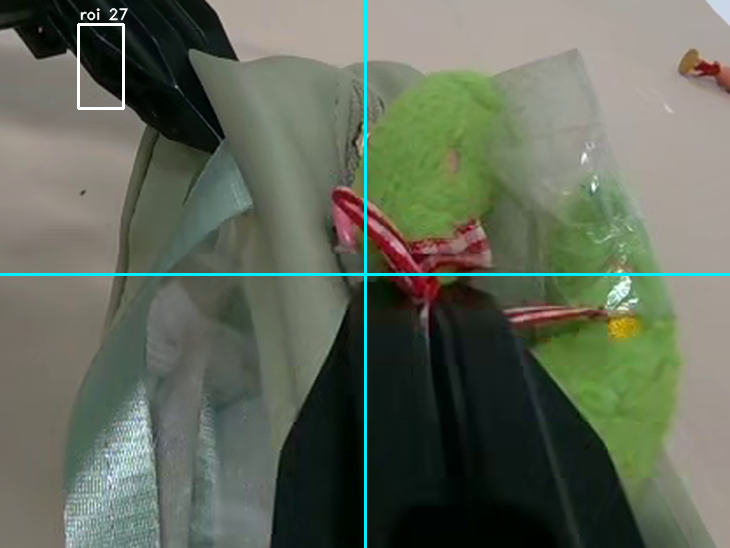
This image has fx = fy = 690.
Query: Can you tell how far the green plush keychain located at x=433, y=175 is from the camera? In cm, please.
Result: approximately 10.6 cm
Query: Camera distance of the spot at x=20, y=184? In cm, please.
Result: approximately 30.5 cm
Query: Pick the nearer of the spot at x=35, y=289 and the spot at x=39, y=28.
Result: the spot at x=39, y=28
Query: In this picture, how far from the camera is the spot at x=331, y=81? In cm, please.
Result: approximately 13.8 cm
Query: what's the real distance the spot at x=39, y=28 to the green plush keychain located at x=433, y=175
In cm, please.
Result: approximately 13.7 cm
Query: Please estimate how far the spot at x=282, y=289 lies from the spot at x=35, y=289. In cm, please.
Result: approximately 20.1 cm
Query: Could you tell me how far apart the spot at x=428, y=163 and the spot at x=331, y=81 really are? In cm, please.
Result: approximately 4.1 cm
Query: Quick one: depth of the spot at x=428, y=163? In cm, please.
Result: approximately 10.7 cm
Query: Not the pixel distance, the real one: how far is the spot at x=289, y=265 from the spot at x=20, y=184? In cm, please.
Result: approximately 24.6 cm
